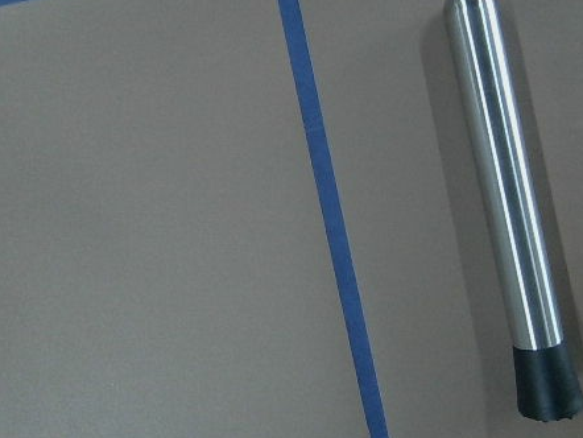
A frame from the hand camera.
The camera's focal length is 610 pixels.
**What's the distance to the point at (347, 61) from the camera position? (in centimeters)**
29.5 cm.

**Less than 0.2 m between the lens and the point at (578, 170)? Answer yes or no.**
No.

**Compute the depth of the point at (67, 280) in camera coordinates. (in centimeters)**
31.7 cm.

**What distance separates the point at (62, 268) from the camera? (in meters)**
0.316 m.

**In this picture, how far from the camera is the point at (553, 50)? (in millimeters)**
287 mm.

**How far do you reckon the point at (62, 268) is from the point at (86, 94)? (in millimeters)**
87 mm.

